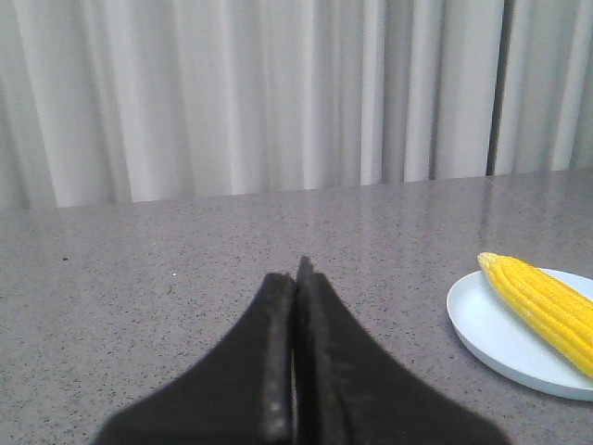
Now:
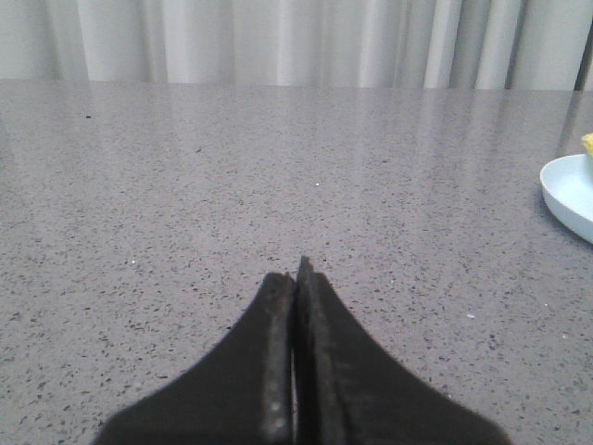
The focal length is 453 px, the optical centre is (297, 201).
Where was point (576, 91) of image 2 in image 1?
[488, 176]
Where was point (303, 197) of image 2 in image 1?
hidden
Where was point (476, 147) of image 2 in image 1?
[402, 260]
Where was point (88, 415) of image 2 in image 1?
out of view
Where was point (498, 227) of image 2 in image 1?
[415, 354]
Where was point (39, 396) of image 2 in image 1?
out of view
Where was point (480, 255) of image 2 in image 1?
hidden
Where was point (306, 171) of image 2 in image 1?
hidden
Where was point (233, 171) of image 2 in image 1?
[201, 313]
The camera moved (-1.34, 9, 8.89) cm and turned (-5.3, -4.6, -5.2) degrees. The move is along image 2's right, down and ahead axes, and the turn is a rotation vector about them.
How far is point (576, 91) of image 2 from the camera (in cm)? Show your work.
Same point in image 1: (488, 176)
Lens distortion: small
With the camera's turn undone = (488, 176) rotated by (5.3, 4.6, 5.2) degrees = (538, 152)
Shift in y = 152 - 91 = 61 px
Pixels from centre = 152 - 201 = -49 px
Depth = (focal length * move down - pixels from centre * move ahead) / shift = (453 * 9 - (-49) * 8.89) / 61 = (4077 - (-435.61)) / 61 = 4512.61 / 61 = 74.0 cm
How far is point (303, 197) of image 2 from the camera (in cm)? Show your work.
Same point in image 1: hidden, so can't triangulate
Depth by eye ≈ 35.7 cm
